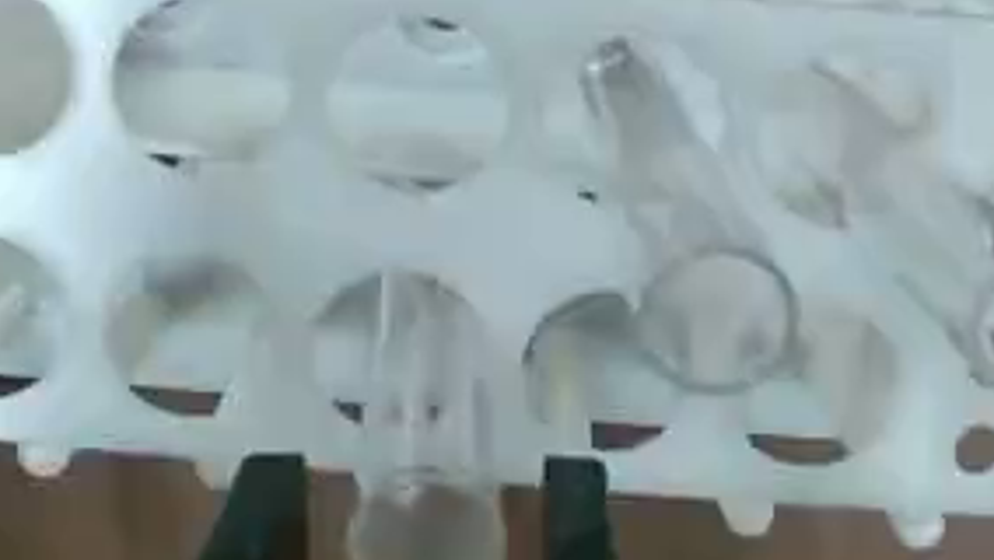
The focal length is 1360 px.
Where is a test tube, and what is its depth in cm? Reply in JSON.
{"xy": [715, 323], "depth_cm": 17.4}
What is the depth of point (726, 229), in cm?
17.2
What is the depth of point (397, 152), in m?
0.20
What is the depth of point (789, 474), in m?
0.19
